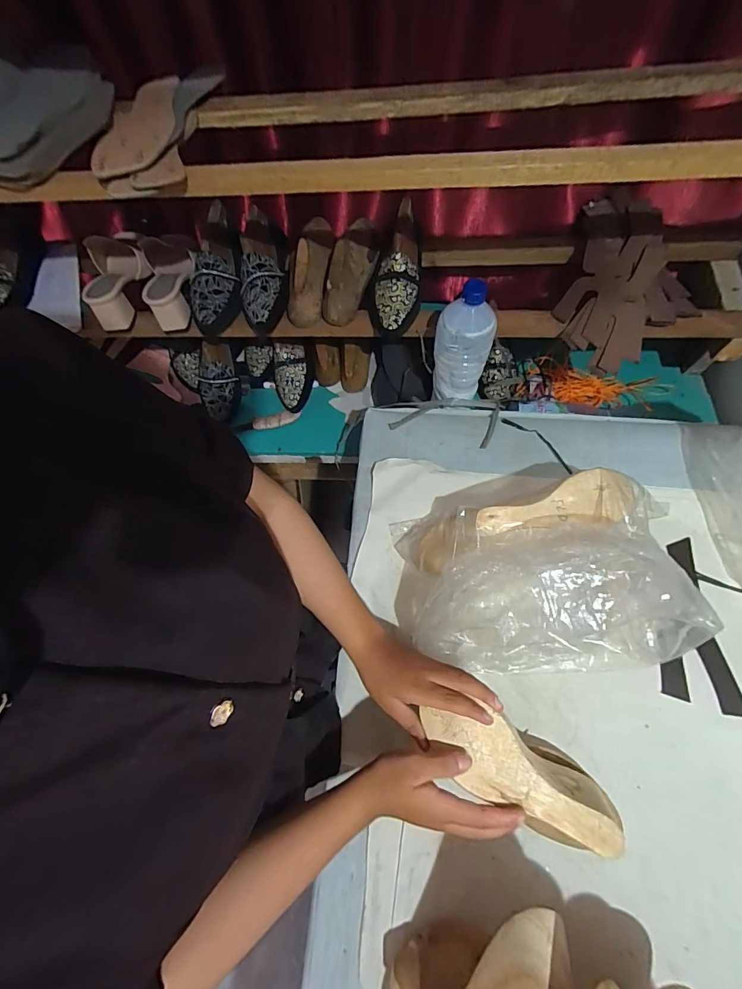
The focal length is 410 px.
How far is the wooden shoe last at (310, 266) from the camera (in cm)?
68.9
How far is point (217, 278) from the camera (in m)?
0.676
